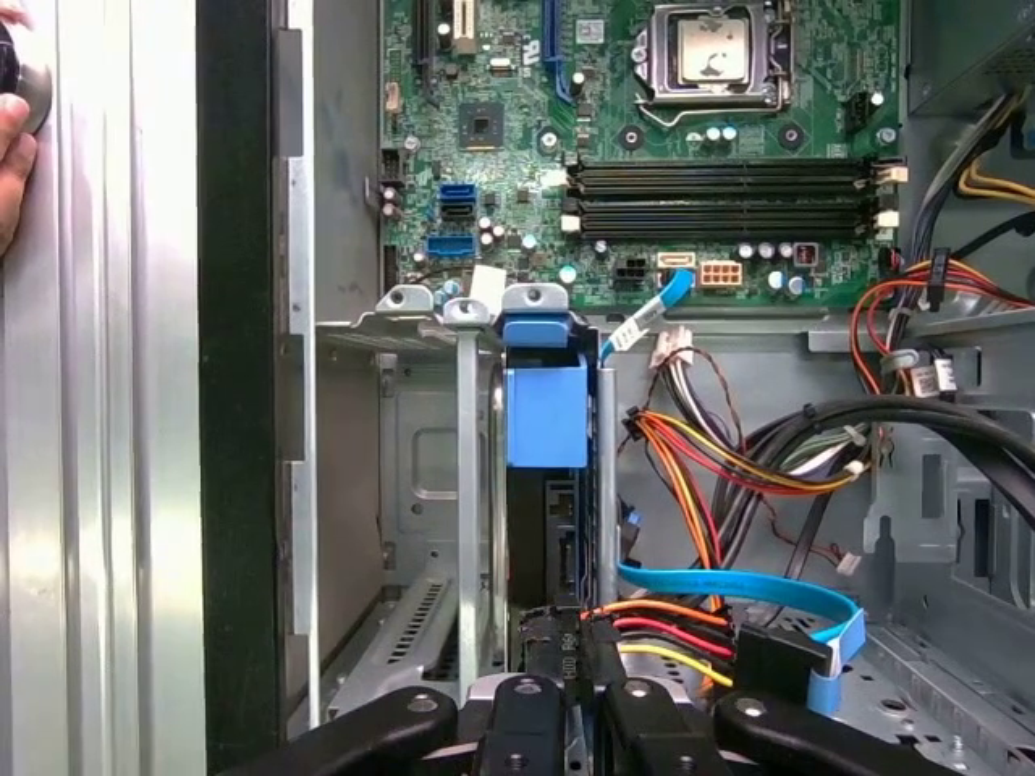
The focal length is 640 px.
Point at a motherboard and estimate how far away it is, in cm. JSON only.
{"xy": [599, 146], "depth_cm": 30.8}
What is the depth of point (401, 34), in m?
0.312
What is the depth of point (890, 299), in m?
0.301
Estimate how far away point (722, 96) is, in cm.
29.9
